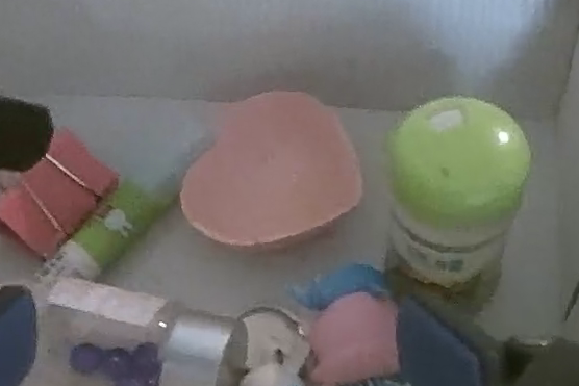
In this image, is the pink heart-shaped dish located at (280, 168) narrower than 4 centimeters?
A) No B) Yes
A
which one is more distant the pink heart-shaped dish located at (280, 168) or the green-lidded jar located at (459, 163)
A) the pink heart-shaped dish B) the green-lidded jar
A
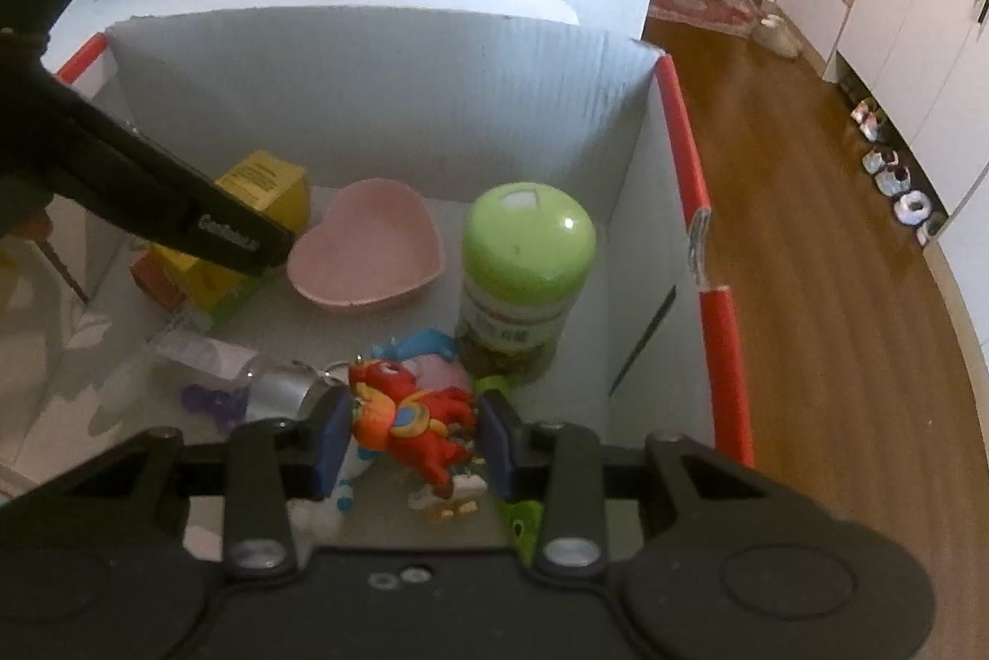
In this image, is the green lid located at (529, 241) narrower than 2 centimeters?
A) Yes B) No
B
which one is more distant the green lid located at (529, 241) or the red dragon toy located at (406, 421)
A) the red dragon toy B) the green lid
B
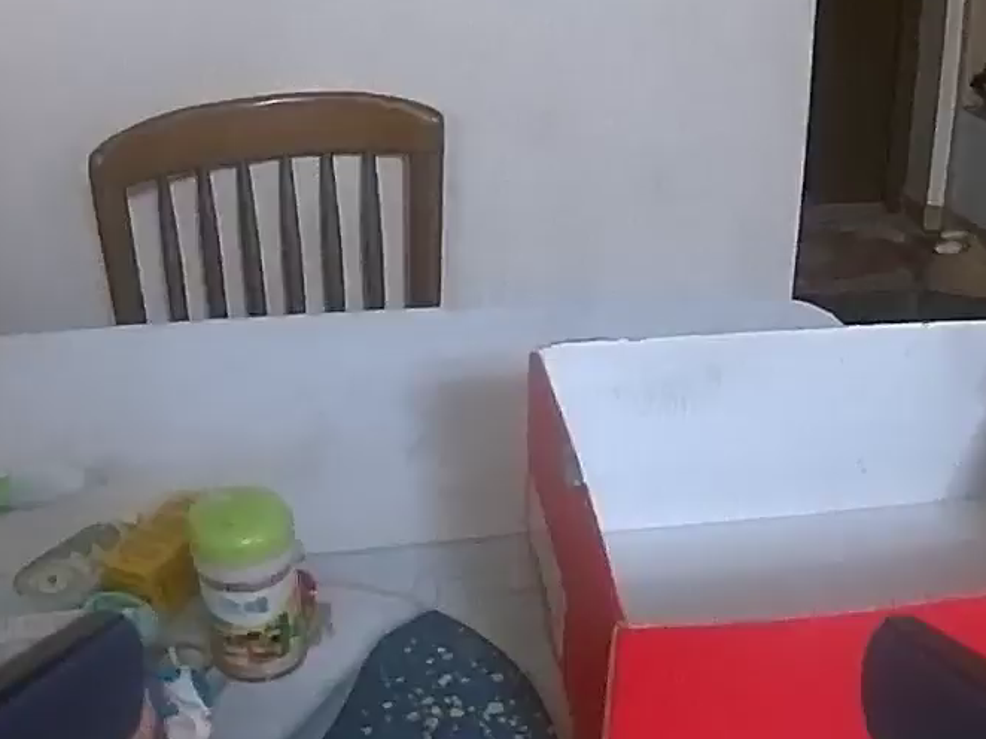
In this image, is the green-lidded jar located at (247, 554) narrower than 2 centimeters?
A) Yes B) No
B
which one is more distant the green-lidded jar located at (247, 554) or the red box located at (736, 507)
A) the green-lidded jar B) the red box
B
